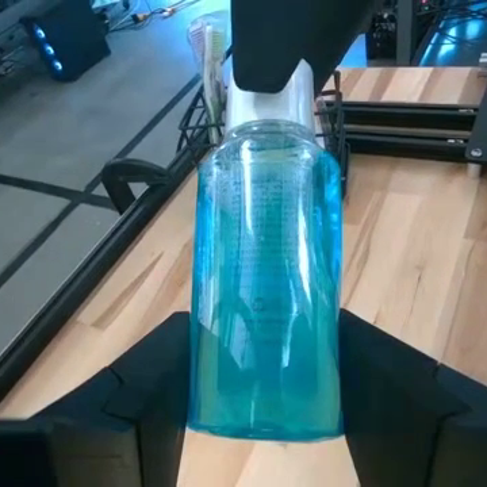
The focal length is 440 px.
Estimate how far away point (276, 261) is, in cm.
9.3
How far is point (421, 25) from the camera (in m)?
1.97
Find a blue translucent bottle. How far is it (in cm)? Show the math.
Location: (268, 227)
Edge pixels: (265, 95), (265, 438)
Size in pixels = 438 − 95 = 343 px
Actual size ≈ 7.5 cm
Distance = focal length × actual size / size in pixels = 440 × 7.5 / 343 = 9.6 cm
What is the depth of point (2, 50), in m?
3.22
